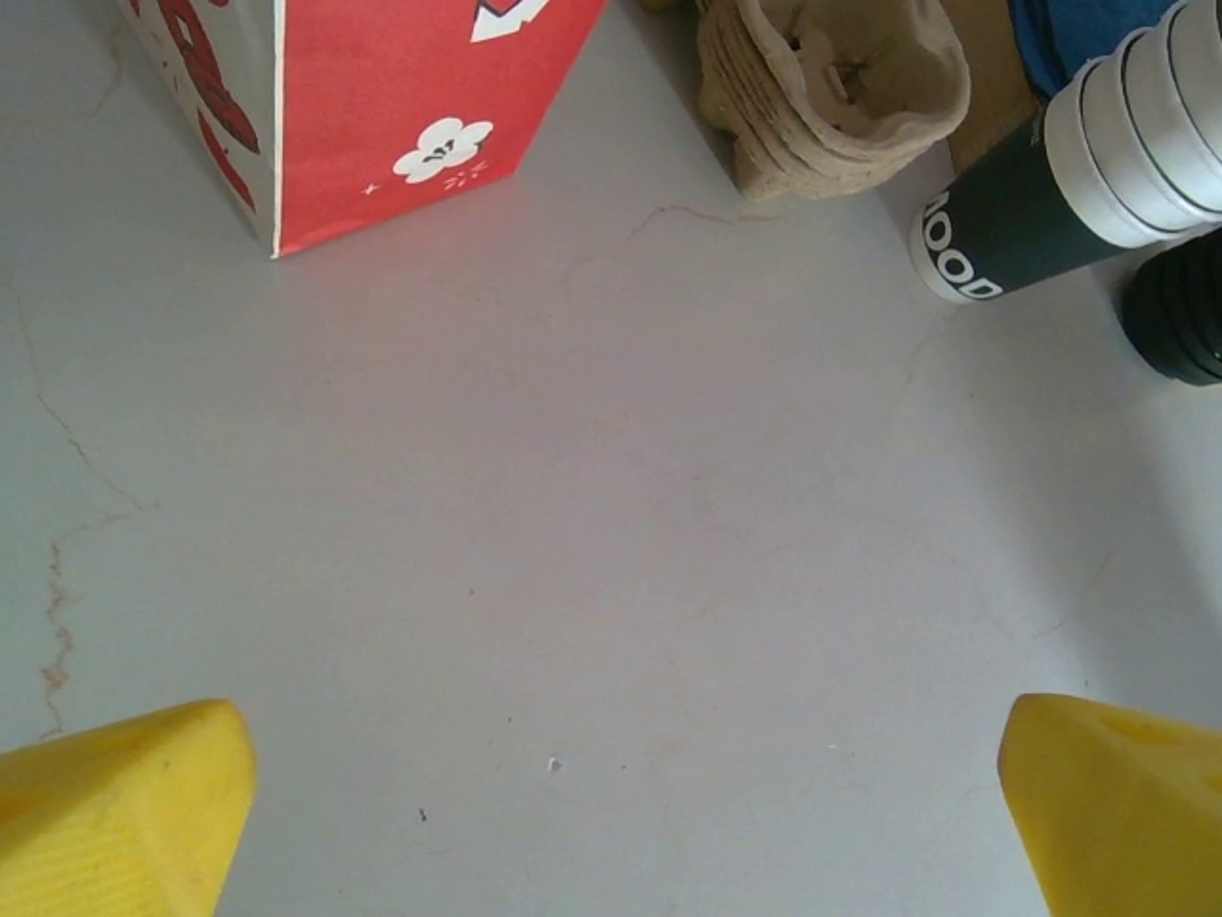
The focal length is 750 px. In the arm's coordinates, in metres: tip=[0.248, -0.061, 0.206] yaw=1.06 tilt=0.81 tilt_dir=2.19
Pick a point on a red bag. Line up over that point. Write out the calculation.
Red bag: at (382, 115)
Spot straight below the gripper: (399, 691)
Error right in the image ≈ -0.028 m
Error up in the image ≈ 0.163 m
Image right, in the arm's axes = (cos(yaw), sin(yaw)) = (cos(1.06), sin(1.06)) = (0.489, 0.872)
Image up, in the arm's axes = (-sin(yaw), cos(yaw)) = (-0.872, 0.489)
Move = error right × image right + error up × image up = -0.028 × (0.489, 0.872) + 0.163 × (-0.872, 0.489) = (-0.156, 0.055) m
Target = tip + move = (0.248, -0.061) + (-0.156, 0.055) = (0.092, -0.006) m
Length of the move = √((-0.156)² + 0.055²) = 0.165 m
Lined up before the move (within 0.02 m)? 0.165 ≥ 0.02, so no
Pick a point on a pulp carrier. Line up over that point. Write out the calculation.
Pulp carrier: at (831, 86)
Spot straight below the gripper: (399, 691)
Error right in the image ≈ 0.172 m
Error up in the image ≈ 0.270 m
Image right, in the arm's axes = (cos(yaw), sin(yaw)) = (cos(1.06), sin(1.06)) = (0.489, 0.872)
Image up, in the arm's axes = (-sin(yaw), cos(yaw)) = (-0.872, 0.489)
Move = error right × image right + error up × image up = 0.172 × (0.489, 0.872) + 0.270 × (-0.872, 0.489) = (-0.151, 0.282) m
Target = tip + move = (0.248, -0.061) + (-0.151, 0.282) = (0.097, 0.221) m
Length of the move = √((-0.151)² + 0.282²) = 0.320 m
Lined up before the move (within 0.02 m)? 0.320 ≥ 0.02, so no
